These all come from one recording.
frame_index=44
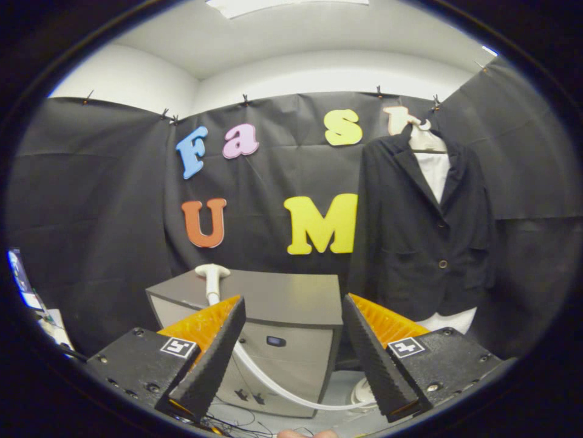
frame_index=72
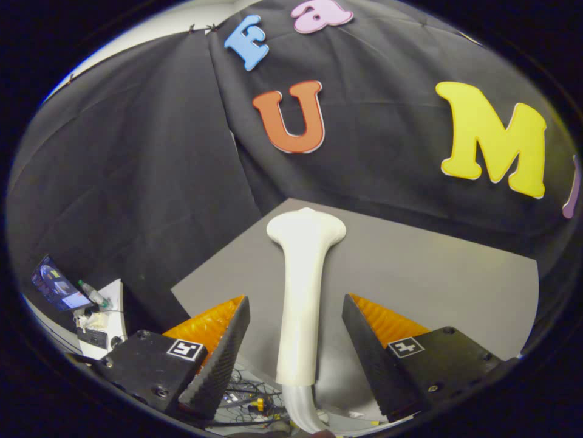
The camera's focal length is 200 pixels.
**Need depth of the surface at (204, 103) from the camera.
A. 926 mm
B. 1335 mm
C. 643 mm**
C. 643 mm

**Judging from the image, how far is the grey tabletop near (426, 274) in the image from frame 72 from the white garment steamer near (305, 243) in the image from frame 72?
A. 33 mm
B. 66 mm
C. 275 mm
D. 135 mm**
D. 135 mm

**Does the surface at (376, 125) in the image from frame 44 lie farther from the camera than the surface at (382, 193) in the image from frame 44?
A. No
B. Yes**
B. Yes

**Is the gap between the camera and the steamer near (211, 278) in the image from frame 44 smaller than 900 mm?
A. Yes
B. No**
A. Yes

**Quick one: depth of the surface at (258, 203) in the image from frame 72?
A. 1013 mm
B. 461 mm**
A. 1013 mm

